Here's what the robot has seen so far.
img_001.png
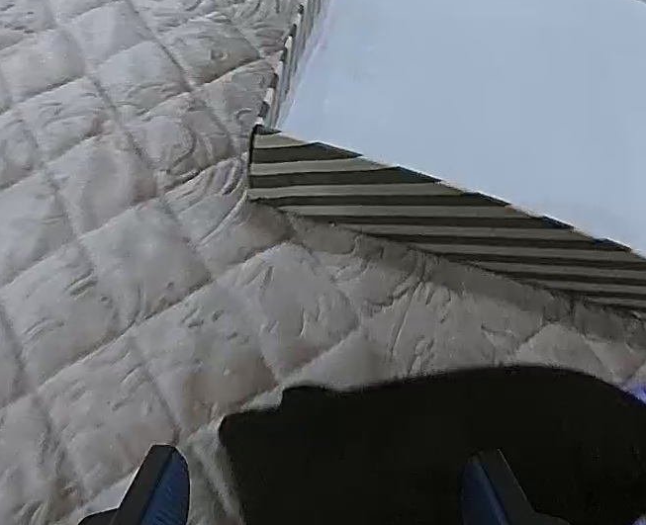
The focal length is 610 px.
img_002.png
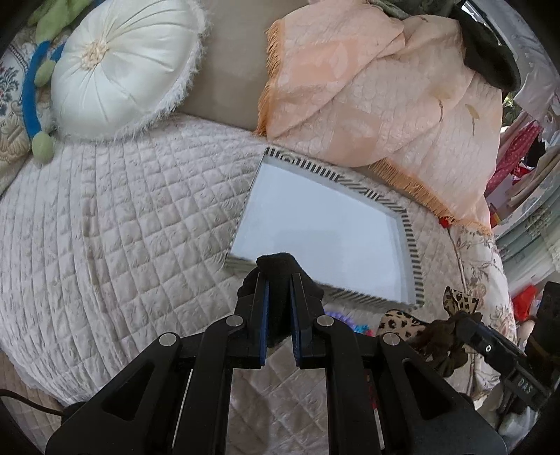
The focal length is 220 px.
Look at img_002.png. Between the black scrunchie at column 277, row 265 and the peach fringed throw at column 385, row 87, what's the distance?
roughly 46.2 cm
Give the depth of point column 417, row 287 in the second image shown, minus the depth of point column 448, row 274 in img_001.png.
12.7 cm
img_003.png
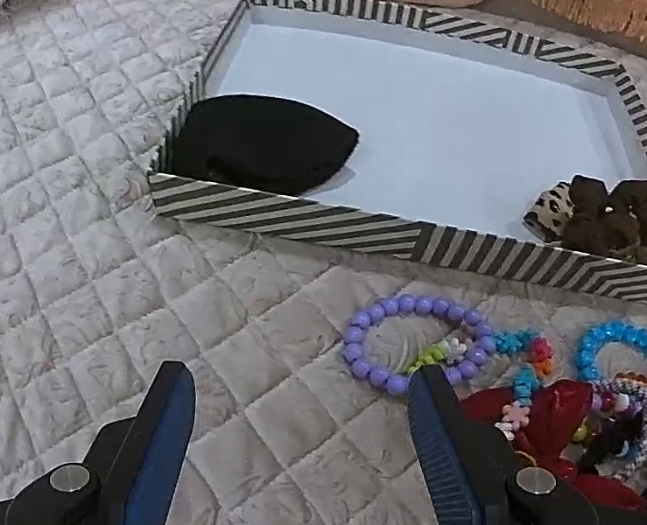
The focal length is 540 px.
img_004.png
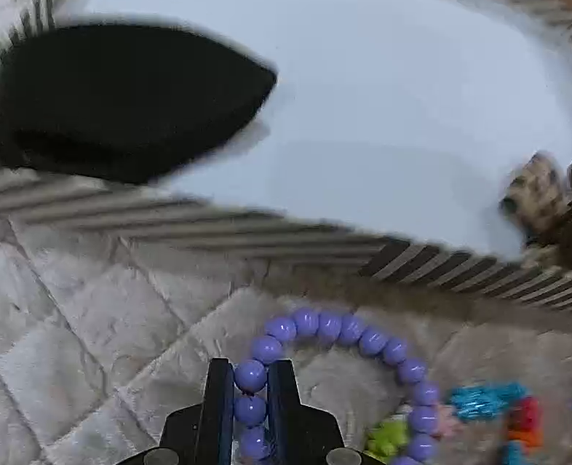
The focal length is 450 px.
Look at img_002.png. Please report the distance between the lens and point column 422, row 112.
roughly 34.9 cm
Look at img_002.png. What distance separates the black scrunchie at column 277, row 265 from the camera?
roughly 11.8 cm
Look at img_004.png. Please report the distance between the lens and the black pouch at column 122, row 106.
roughly 13.4 cm
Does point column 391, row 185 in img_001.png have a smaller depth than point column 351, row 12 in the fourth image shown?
yes
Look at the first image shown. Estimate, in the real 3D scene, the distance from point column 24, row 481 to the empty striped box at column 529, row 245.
roughly 15.5 cm
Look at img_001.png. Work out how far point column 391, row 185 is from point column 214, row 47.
roughly 10.7 cm
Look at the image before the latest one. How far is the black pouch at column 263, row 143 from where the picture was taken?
roughly 28.9 cm
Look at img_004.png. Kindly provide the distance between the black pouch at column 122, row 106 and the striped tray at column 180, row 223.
roughly 4.3 cm
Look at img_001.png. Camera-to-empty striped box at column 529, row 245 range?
roughly 17.2 cm
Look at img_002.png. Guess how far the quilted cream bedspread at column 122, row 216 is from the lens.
roughly 24.8 cm
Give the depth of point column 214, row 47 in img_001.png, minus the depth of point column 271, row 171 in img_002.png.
-15.7 cm
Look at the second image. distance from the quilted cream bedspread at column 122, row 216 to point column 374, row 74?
roughly 53.7 cm
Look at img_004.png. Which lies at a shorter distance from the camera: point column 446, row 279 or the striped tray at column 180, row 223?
the striped tray at column 180, row 223
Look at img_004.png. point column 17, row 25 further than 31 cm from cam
no
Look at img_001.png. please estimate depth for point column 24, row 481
roughly 13.7 cm
